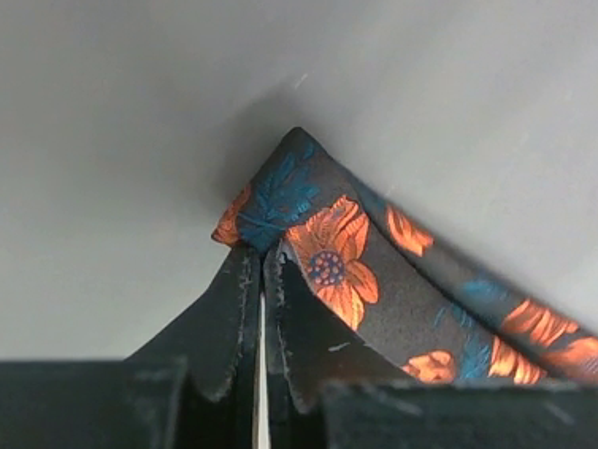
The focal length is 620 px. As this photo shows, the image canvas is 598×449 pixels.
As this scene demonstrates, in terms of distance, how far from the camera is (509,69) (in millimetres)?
155

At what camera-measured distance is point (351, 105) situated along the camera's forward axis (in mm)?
149

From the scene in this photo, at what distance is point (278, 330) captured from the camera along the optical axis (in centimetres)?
9.2

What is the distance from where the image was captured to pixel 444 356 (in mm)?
205

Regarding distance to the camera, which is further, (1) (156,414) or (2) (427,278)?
(2) (427,278)

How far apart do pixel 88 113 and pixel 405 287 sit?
103 millimetres

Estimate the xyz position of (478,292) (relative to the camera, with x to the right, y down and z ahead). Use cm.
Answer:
(5.5, 2.1, 19.6)

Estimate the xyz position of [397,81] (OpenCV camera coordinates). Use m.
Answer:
(0.024, -0.034, 0.148)

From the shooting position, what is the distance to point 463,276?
0.190 metres

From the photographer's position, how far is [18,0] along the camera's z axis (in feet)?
0.373

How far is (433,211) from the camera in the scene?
17.6 centimetres

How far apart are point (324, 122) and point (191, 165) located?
0.110 ft

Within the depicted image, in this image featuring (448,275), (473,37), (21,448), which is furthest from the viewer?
(448,275)

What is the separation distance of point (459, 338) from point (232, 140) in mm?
105

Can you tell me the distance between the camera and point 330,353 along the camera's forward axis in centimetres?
8.4

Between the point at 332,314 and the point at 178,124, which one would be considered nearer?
the point at 332,314

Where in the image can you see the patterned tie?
(333, 246)

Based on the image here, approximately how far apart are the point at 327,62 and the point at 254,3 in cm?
2.2
